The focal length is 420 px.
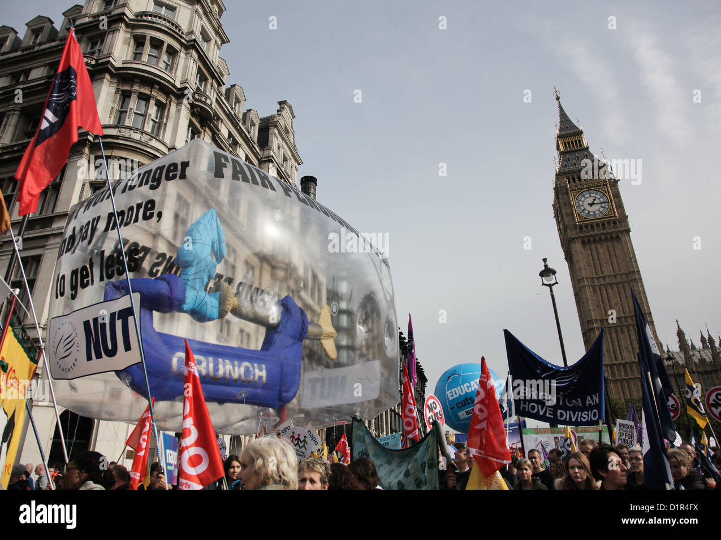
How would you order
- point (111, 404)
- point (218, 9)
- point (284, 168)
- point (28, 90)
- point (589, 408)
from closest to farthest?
point (111, 404) → point (589, 408) → point (28, 90) → point (218, 9) → point (284, 168)

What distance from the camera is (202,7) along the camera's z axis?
28.1 metres

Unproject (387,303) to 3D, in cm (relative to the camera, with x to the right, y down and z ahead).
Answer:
(61, 75, 957)

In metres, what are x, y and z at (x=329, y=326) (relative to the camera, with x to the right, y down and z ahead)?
(-0.56, 1.04, 7.80)

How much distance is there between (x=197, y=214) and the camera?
7096 millimetres

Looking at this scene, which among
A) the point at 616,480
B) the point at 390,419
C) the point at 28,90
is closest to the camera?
the point at 616,480

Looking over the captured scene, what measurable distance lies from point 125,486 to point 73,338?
9.37ft

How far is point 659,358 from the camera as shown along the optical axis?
668 cm

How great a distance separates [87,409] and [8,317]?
1970mm

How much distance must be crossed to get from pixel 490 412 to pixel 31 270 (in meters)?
23.2

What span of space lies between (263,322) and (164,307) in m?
1.54

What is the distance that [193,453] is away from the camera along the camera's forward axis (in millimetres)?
4136

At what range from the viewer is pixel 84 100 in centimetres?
706

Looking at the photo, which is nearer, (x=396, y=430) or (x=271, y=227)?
(x=271, y=227)

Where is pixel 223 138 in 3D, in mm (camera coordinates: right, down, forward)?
(-9183, -8808, 28408)

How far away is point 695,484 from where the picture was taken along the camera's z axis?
4.85 metres

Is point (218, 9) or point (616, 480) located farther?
point (218, 9)

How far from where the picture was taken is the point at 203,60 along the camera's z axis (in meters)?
27.1

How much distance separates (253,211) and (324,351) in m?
2.81

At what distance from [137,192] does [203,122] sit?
21069mm

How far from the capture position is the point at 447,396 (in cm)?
2234

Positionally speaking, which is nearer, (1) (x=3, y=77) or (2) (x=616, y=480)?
(2) (x=616, y=480)

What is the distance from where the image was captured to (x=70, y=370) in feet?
23.2
